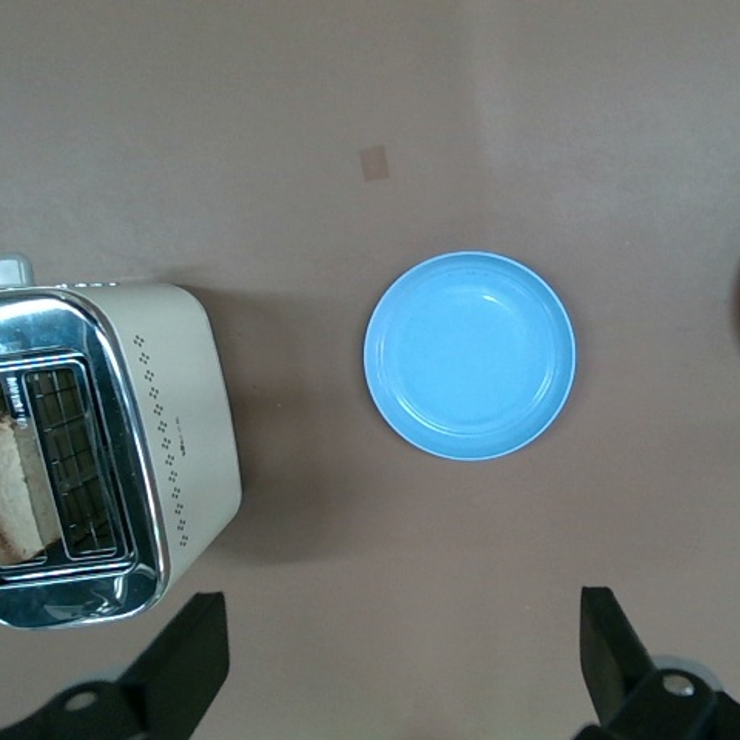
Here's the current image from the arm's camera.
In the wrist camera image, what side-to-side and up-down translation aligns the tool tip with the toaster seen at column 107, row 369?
0.222 meters to the left and 0.046 meters up.
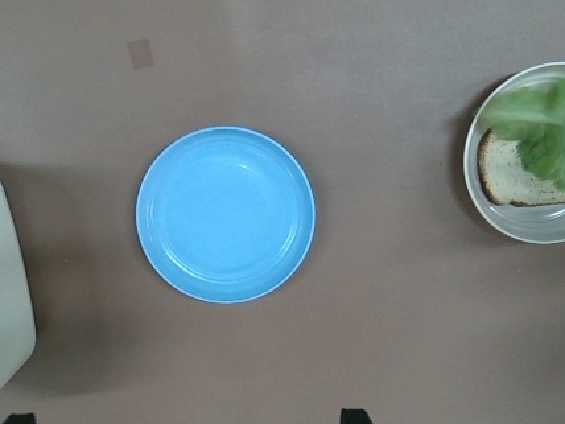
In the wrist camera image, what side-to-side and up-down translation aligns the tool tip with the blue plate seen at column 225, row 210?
0.010 meters to the right and 0.046 meters up.
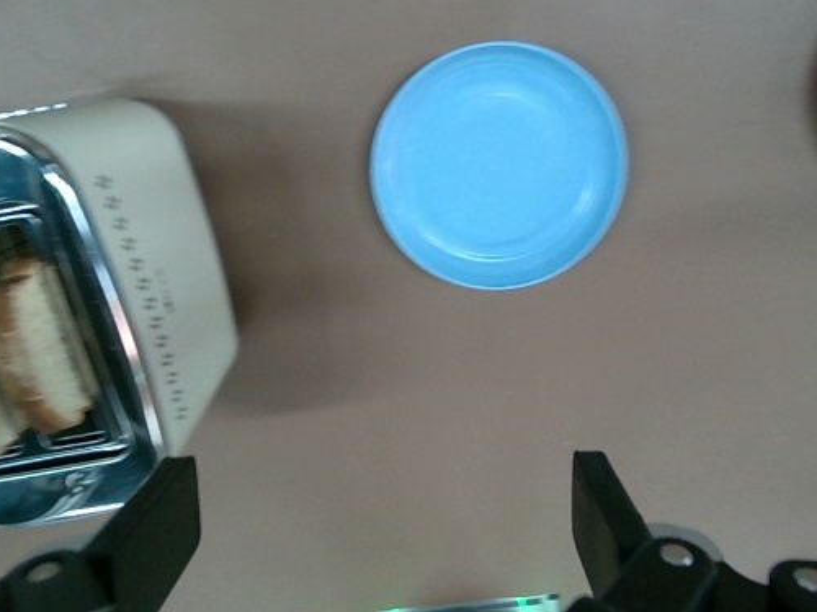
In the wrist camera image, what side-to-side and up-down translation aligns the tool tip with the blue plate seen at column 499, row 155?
0.065 meters to the right and 0.090 meters up.
